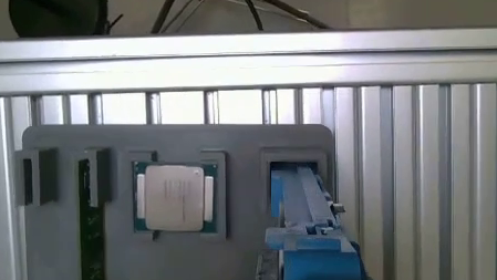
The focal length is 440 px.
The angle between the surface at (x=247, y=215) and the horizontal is 5°.
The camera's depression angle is 88°.
